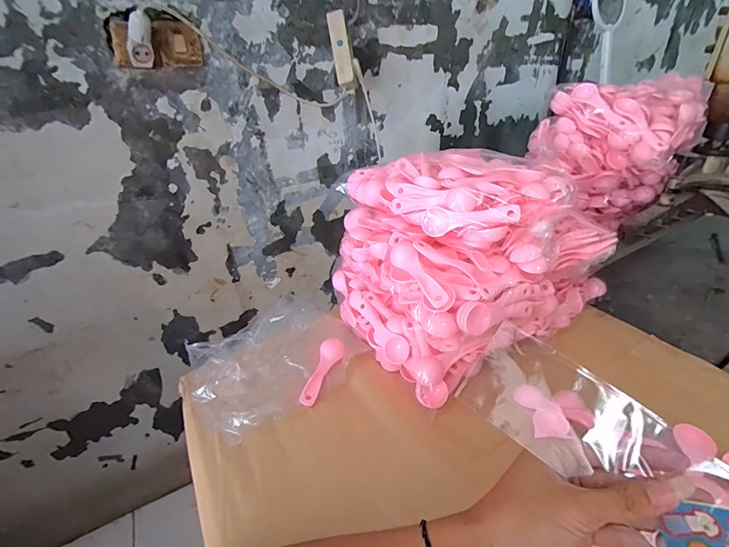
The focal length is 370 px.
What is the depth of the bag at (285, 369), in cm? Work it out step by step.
Edge pixels: (193, 407), (348, 328)
Real span ≈ 25.1 cm
Span in pixels = √((348 − 193)² + (407 − 328)²) = 174 px
Distance from the camera = focal length × real span ÷ span in pixels = 370 × 25.1 ÷ 174 = 53.4 cm
